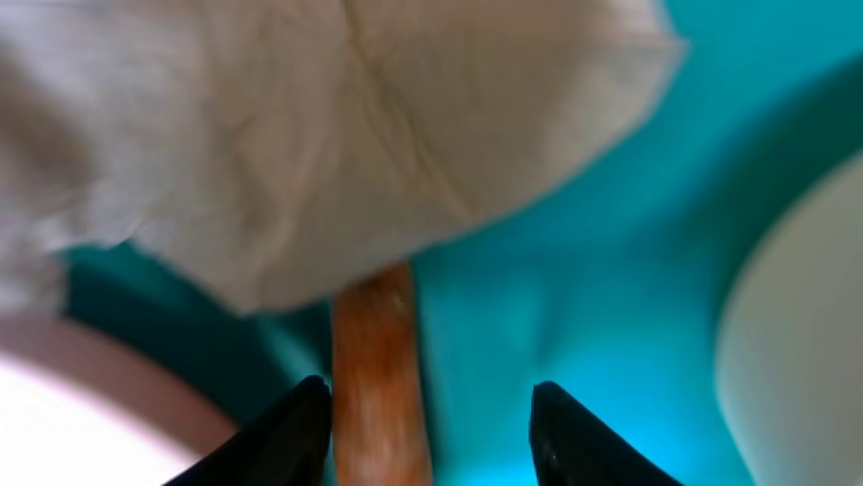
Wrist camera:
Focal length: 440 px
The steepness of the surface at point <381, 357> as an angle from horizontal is 26 degrees.
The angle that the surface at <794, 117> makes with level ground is 0 degrees.
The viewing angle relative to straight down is 25 degrees.
